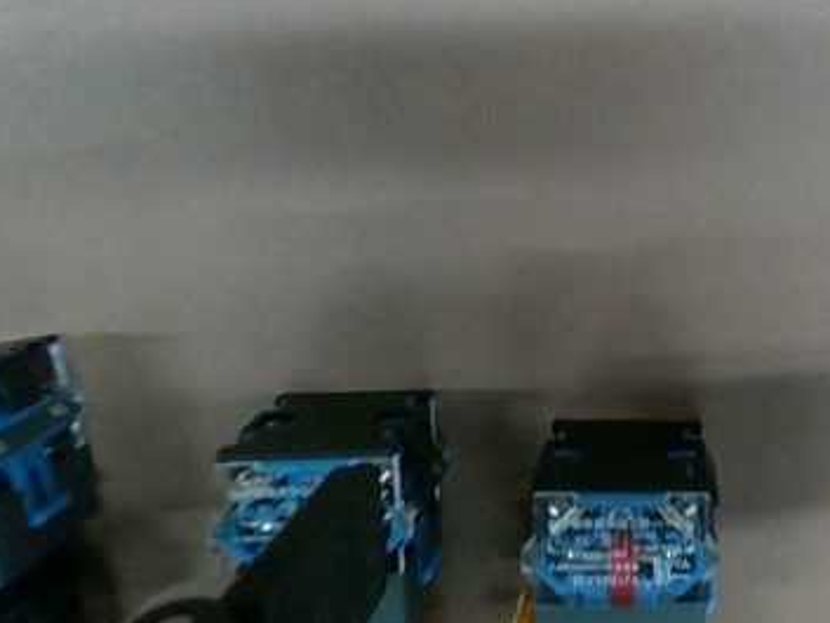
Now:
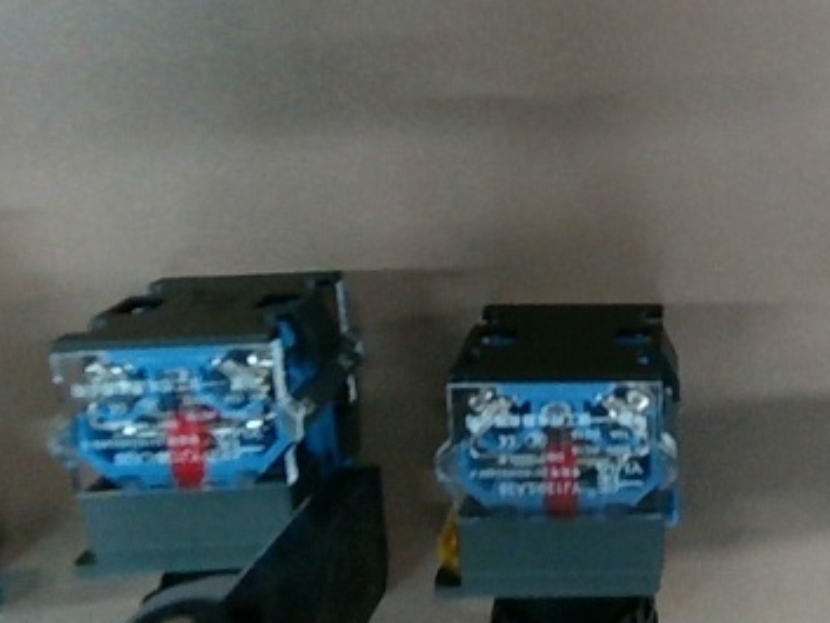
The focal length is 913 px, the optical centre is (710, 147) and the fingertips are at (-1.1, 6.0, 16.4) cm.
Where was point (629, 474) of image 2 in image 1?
[679, 568]
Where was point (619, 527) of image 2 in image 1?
[669, 614]
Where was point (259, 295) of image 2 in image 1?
[373, 412]
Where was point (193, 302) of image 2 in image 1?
[318, 417]
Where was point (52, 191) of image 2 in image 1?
[198, 319]
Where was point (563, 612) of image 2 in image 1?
out of view
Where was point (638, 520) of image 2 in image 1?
[684, 608]
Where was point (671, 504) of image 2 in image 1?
[710, 592]
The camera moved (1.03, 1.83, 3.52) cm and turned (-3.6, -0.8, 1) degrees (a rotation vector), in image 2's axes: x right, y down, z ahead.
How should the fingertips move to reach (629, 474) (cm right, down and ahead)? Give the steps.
In image 1: (679, 568)
Lens distortion: small
Without the rotation = (679, 568) rotated by (3.6, 0.8, -1) degrees = (699, 501)
Disparity in x = 699 - 629 = 70 px
Pixels from centre = 699 - 710 = -11 px
Depth = (focal length × move right - pixels from centre × move ahead) / disparity = (913 × 1.03 - (-11) × 3.52) / 70 = (940.39 - (-38.72)) / 70 = 979.11 / 70 = 14.0 cm
Right of the camera = (x - centre x) × depth / focal length = (629 - 710) × 14.0 / 913 = -1.2 cm
Down from the camera = (y - centre y) × depth / focal length = (474 - 147) × 14.0 / 913 = 5.0 cm
From the fingertips = (right, down, depth) - fingertips = (-1.2, 5.0, 14.0) - (-1.1, 6.0, 16.4) = (-0.1, -1.0, -2.4) cm
Between the fingers? maybe
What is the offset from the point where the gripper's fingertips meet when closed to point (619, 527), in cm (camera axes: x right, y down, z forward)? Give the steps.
In image 1: (669, 614)
Lens distortion: small
Without the rotation = (669, 614) rotated by (3.6, 0.8, -1) degrees = (690, 544)
Disparity in x = 690 - 619 = 71 px
Pixels from centre = 690 - 710 = -20 px
Depth = (focal length × move right - pixels from centre × move ahead) / disparity = (913 × 1.03 - (-20) × 3.52) / 71 = (940.39 - (-70.4)) / 71 = 1010.79 / 71 = 14.2 cm
Right of the camera = (x - centre x) × depth / focal length = (619 - 710) × 14.2 / 913 = -1.4 cm
Down from the camera = (y - centre y) × depth / focal length = (527 - 147) × 14.2 / 913 = 5.9 cm
From the fingertips = (right, down, depth) - fingertips = (-1.4, 5.9, 14.2) - (-1.1, 6.0, 16.4) = (-0.3, -0.1, -2.2) cm
Between the fingers? yes
